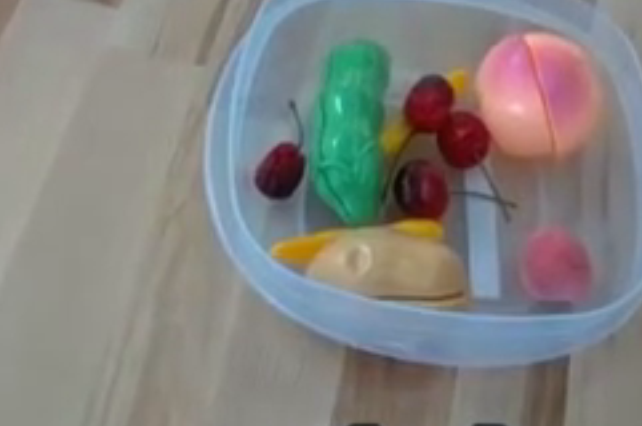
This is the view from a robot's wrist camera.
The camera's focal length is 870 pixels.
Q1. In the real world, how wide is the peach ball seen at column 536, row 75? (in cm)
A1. 4.9 cm.

